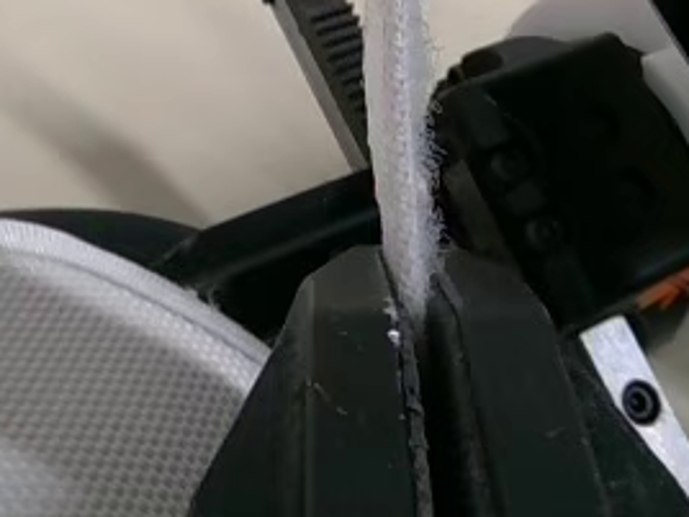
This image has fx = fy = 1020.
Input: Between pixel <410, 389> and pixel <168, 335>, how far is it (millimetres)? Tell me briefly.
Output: approx 42 mm
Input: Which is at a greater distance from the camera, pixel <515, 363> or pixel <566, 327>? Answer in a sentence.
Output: Pixel <566, 327> is more distant.
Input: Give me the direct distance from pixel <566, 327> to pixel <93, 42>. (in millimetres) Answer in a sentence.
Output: They're about 138 mm apart.
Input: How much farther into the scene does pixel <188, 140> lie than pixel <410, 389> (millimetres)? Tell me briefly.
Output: Roughly 142 mm.
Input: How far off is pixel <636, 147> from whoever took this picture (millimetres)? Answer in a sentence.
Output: I'd say 140 mm.
